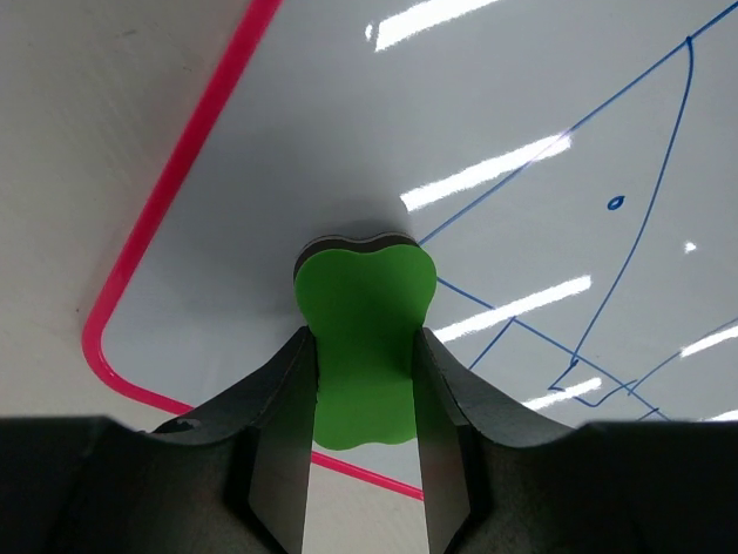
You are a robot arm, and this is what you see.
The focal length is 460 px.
Operator: Is it the case that the green eraser seen at <366, 288> is closer to the camera than point <127, 291>?
Robot: yep
Operator: Estimate the camera's range to point <381, 269>. Use m.
Robot: 0.134 metres
Operator: Find the distance between point <589, 382> and the camera. Use m.
Robot: 0.195 metres
Operator: What depth would a depth sensor at the camera report for point <230, 337> (m)?
Robot: 0.171 metres
Operator: Point <237, 232> is how far from the camera (m)?
Robot: 0.151 metres
Operator: Range to point <336, 221> (m)?
Robot: 0.151 metres
Operator: Work out how far point <398, 114> is from the camera's viewpoint. Use m.
Robot: 0.136 metres
